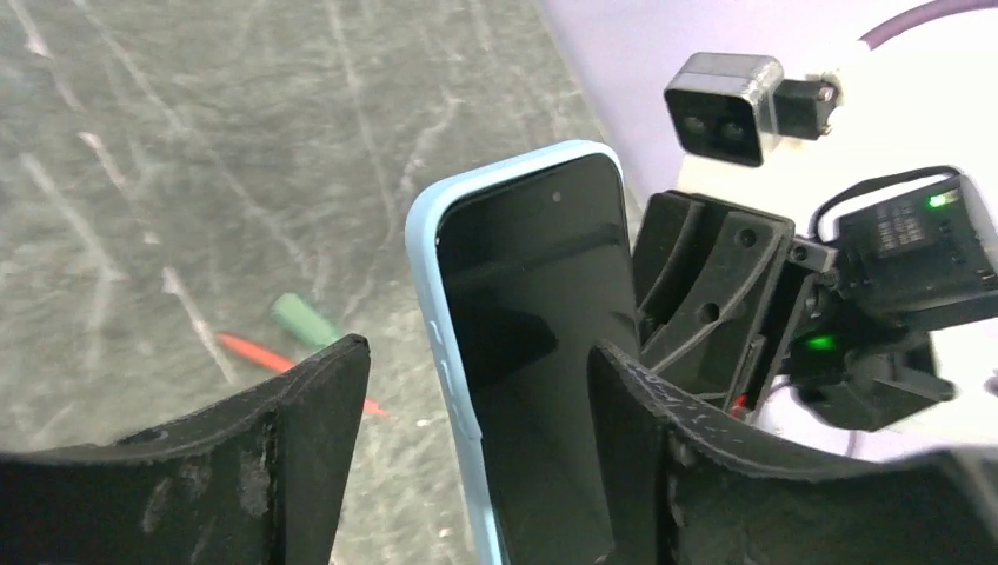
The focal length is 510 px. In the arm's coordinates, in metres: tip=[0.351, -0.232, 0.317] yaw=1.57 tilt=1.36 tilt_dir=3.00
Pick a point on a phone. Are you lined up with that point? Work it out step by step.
Phone: pixel (534, 341)
Going straight down, the gripper lands at: (476, 345)
Offset right in the image ~ 0.014 m
Offset up in the image ~ 0.002 m
Image right, in the arm's axes = (cos(yaw), sin(yaw)) = (cos(1.57), sin(1.57)) = (0.001, 1.000)
Image up, in the arm's axes = (-sin(yaw), cos(yaw)) = (-1.000, 0.001)
Move = offset right * image right + offset up * image up = 0.014 * (0.001, 1.000) + 0.002 * (-1.000, 0.001) = (-0.002, 0.014) m
New position = tip + move = (0.351, -0.232) + (-0.002, 0.014) = (0.349, -0.218) m
Length of the move = sqrt((-0.002)**2 + 0.014**2) = 0.014 m
Lined up (within 0.02 m)? 0.014 < 0.02, so yes
